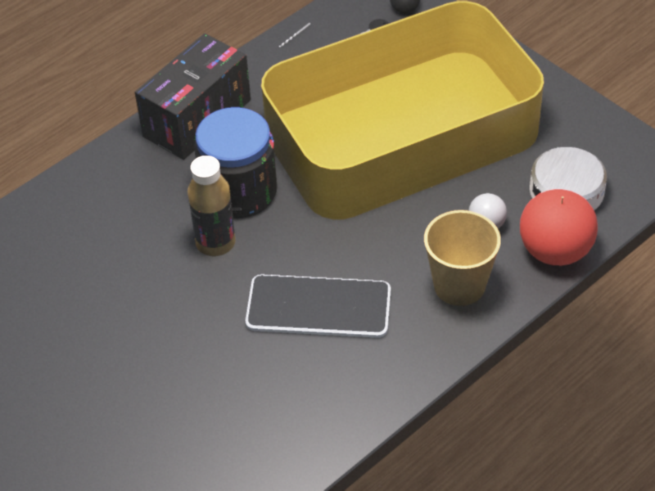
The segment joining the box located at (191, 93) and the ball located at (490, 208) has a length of 37 centimetres.
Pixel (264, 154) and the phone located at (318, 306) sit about 18 centimetres from each other.
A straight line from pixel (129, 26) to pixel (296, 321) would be 160 centimetres long.
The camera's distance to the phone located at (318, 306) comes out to 160 centimetres.
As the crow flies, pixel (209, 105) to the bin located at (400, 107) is 23 centimetres.
